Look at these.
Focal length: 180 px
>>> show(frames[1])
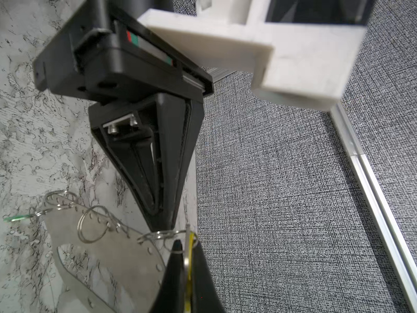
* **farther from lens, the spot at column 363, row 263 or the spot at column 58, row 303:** the spot at column 363, row 263
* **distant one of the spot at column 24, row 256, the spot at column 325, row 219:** the spot at column 325, row 219
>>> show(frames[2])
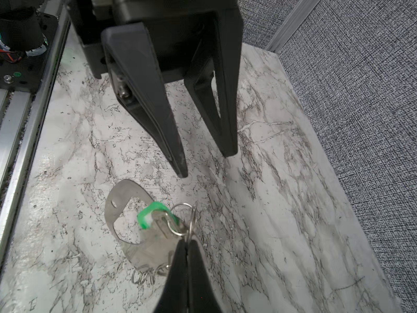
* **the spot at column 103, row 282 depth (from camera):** 219 mm
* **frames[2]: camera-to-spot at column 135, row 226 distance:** 261 mm
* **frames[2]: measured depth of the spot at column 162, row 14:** 86 mm
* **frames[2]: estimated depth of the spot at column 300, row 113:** 619 mm
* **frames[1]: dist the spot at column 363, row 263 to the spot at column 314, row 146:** 282 mm
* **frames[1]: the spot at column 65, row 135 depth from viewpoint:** 289 mm
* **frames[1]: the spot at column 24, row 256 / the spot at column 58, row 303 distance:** 82 mm
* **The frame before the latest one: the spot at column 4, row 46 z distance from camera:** 233 mm
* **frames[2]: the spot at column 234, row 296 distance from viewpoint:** 288 mm
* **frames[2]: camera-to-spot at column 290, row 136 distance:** 540 mm
